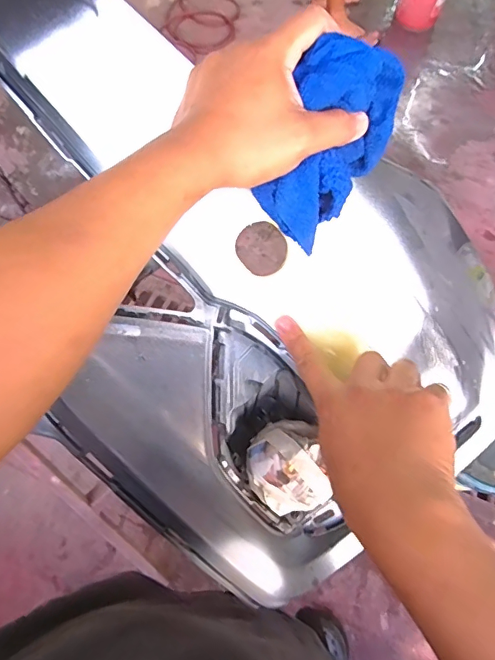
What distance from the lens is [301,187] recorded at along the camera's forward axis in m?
0.35

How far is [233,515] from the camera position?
0.46 m

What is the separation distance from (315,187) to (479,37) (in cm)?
262.6

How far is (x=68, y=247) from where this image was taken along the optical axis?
0.858 ft

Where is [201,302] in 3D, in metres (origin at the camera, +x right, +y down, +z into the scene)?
(-0.039, -0.023, 0.407)

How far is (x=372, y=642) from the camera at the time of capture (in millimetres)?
1127

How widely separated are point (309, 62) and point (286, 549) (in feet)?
1.46

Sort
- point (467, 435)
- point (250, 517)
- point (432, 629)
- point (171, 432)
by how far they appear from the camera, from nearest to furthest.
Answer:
1. point (432, 629)
2. point (171, 432)
3. point (250, 517)
4. point (467, 435)

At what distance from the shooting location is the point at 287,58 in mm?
322

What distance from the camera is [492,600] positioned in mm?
247

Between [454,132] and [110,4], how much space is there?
193.6cm

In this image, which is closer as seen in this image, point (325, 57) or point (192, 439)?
point (325, 57)

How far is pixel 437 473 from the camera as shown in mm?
291

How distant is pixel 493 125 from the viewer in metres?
2.04

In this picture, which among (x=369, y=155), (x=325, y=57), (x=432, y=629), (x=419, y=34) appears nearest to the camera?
(x=432, y=629)

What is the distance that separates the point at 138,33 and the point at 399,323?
0.35 meters

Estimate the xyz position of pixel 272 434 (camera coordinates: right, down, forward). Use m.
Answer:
(0.025, 0.104, 0.477)

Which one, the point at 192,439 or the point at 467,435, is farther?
the point at 467,435

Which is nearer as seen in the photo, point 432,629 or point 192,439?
point 432,629

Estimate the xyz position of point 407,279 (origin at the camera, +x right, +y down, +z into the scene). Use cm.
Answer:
(15.0, -4.8, 45.1)

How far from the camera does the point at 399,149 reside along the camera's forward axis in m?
2.00

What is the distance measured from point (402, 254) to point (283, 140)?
0.614ft

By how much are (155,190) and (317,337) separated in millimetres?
196
